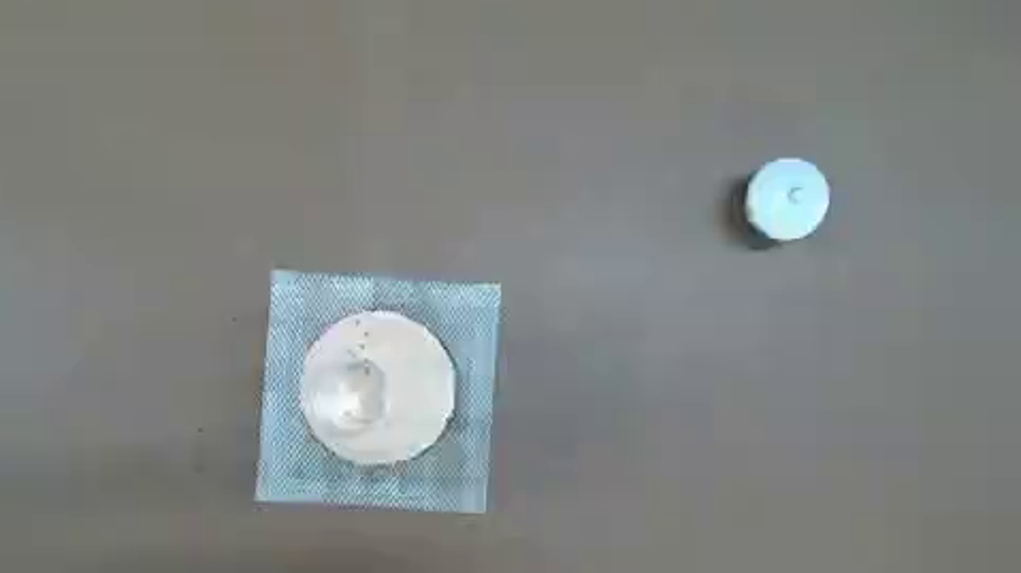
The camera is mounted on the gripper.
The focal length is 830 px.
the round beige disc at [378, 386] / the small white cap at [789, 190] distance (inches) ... 11.8
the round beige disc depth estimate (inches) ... 17.3
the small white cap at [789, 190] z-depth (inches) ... 20.7
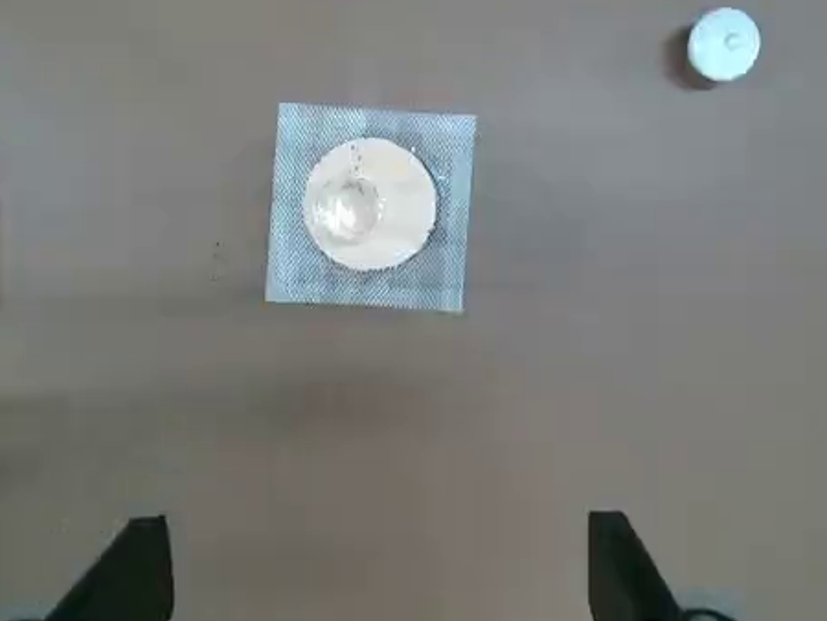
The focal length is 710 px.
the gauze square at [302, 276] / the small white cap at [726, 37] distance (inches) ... 14.0
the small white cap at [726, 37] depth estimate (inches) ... 20.6
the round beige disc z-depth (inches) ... 17.4
